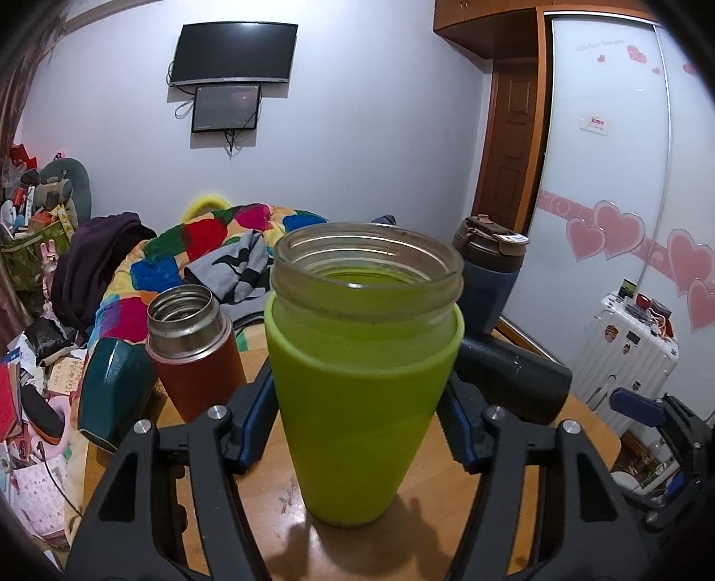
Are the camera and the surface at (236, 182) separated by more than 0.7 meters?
Yes.

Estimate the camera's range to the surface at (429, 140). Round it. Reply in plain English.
I'd estimate 2.0 meters.

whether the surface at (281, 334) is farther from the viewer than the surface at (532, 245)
No.

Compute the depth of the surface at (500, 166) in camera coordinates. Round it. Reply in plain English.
It's about 2.0 meters away.

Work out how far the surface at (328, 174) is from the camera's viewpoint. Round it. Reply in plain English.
That's 1.8 meters.

